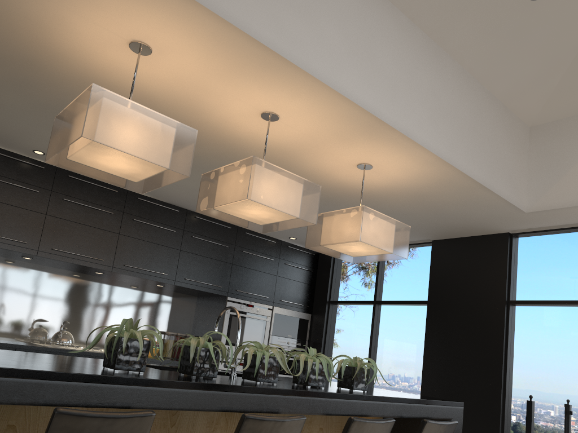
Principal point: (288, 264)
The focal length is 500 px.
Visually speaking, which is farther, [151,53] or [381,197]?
[381,197]

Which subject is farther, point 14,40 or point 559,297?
point 559,297

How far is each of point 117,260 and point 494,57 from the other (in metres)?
3.88

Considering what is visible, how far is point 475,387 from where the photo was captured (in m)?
4.93

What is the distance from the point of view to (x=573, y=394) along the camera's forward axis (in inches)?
172

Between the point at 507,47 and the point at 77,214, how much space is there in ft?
13.2

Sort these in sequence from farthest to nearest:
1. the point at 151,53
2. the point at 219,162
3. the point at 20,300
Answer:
the point at 20,300 → the point at 219,162 → the point at 151,53

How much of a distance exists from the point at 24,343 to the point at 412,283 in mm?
4239

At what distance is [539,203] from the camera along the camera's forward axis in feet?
14.2

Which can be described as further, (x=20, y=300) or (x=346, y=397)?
(x=20, y=300)

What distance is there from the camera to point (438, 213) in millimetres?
4736

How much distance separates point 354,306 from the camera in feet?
21.2

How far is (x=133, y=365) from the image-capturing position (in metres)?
2.19

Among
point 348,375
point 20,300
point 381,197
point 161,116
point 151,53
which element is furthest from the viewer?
point 20,300

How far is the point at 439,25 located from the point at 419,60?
0.29m

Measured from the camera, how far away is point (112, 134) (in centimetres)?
225

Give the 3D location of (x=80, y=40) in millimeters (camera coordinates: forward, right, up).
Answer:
(2669, -1117, 1197)

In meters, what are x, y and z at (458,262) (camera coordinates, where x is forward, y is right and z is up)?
(5.38, 1.82, 0.02)

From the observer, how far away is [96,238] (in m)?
4.98

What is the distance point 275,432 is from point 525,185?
134 inches

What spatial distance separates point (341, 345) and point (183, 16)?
4.85 meters

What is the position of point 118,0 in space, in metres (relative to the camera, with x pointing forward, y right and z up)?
(2.31, -0.79, 1.22)

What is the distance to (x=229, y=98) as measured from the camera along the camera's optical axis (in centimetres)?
307
